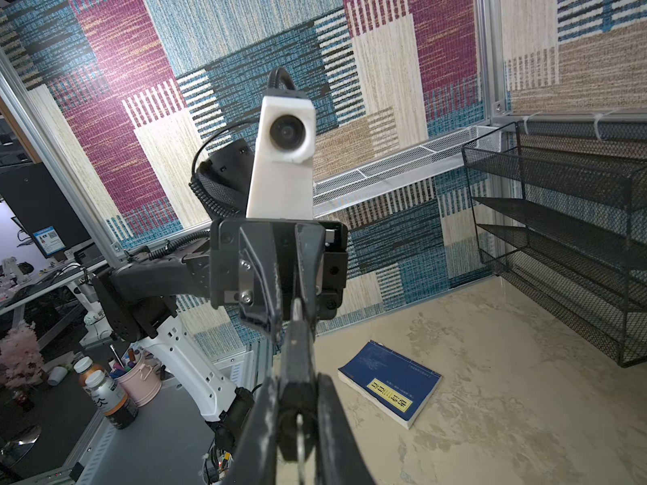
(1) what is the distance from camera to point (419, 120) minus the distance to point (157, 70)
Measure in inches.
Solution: Around 5.4 inches deeper.
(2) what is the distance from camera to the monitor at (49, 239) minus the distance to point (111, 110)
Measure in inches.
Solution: Around 4.6 inches deeper.
